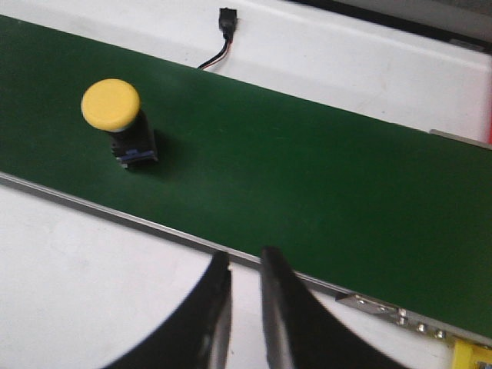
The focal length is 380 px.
What's the distance from the claw tips to the small black connector @ (227,18)? 384 millimetres
What advance is still needed to bring the fingertips level with the green conveyor belt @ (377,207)? 177 millimetres
Does the green conveyor belt lie on the left-hand or right-hand side of the gripper? Right
